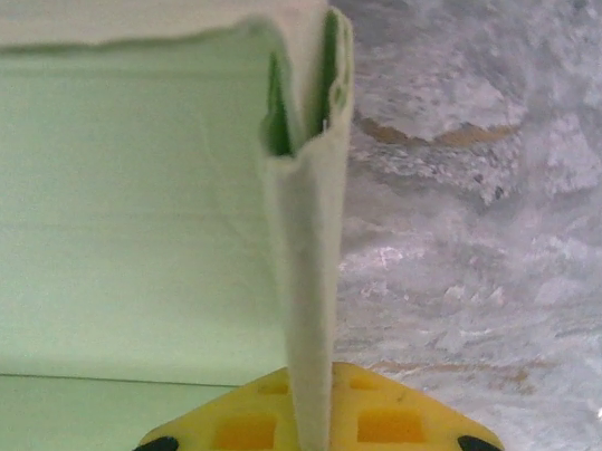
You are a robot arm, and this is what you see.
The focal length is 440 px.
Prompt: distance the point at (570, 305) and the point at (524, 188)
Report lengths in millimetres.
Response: 41 millimetres.

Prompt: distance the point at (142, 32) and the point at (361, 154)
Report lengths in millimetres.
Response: 53 millimetres.

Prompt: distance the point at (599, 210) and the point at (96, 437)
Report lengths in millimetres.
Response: 144 millimetres.

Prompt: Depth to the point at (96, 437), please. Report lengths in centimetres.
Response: 11.7 centimetres.

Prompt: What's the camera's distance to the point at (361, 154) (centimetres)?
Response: 10.5 centimetres.

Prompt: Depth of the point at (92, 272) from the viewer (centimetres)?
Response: 10.0 centimetres.

